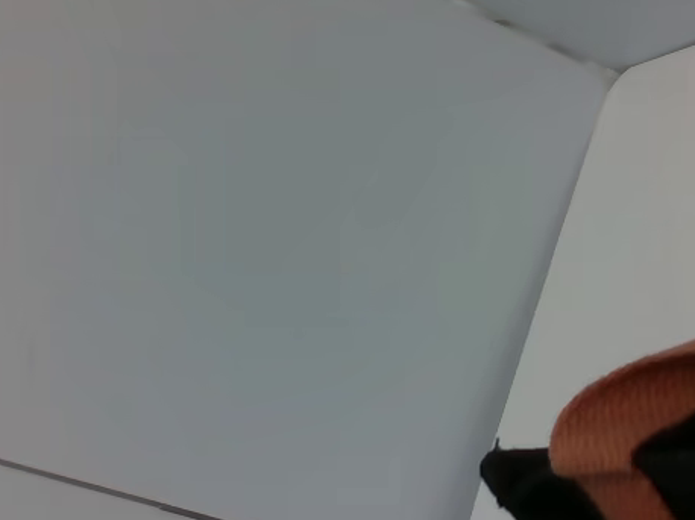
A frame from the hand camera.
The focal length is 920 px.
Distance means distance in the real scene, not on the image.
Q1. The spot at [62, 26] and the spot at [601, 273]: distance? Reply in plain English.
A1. The distance of the spot at [62, 26] from the spot at [601, 273] is about 0.397 m.

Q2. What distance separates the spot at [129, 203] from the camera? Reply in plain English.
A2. The distance between the lens and the spot at [129, 203] is 0.622 m.

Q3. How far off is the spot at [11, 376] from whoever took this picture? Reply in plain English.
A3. The picture puts the spot at [11, 376] at a depth of 0.603 m.

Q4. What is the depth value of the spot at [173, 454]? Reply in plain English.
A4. The z-distance from the camera to the spot at [173, 454] is 0.635 m.

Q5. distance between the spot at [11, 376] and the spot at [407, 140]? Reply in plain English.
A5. The actual distance between the spot at [11, 376] and the spot at [407, 140] is close to 0.319 m.

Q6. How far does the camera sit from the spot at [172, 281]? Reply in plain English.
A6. The estimated depth of the spot at [172, 281] from the camera is 0.632 m.

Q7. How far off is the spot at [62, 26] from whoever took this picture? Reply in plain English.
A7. From the lens, the spot at [62, 26] is about 0.606 m away.

